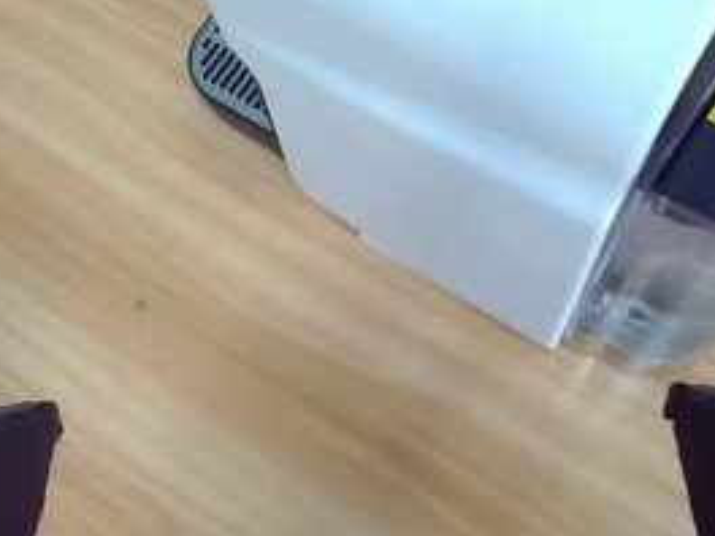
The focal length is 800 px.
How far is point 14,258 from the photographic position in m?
0.48

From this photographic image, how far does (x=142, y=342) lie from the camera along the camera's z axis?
1.479 feet

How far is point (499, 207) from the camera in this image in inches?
13.08

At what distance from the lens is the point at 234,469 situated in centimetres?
41.6

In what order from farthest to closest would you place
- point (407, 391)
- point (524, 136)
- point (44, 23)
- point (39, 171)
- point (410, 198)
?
point (44, 23) → point (39, 171) → point (407, 391) → point (410, 198) → point (524, 136)

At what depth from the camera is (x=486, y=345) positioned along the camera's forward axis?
43.1 centimetres

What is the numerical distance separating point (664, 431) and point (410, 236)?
6.45 inches

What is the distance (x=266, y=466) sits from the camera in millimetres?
415

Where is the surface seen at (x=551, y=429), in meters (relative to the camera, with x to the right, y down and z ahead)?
(0.101, 0.082, 0.409)

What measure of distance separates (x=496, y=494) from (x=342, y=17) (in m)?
0.23

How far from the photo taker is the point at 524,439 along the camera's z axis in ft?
1.34

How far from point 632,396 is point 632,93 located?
0.20 m

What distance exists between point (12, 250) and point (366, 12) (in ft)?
0.93

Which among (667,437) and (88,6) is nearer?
(667,437)

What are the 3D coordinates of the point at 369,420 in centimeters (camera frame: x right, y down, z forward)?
(0.6, 8.0, 42.0)

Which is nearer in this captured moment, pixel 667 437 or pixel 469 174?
pixel 469 174

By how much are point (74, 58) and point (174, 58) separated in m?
0.06

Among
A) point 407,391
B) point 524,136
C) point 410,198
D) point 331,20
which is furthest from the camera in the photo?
point 407,391

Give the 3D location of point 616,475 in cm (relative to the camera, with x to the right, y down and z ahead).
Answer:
(13.2, 10.4, 39.6)

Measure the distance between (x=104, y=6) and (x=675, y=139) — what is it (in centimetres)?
38.8

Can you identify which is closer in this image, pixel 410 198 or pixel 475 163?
pixel 475 163

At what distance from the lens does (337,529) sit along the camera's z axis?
0.40 metres

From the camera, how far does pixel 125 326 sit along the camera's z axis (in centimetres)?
45.6
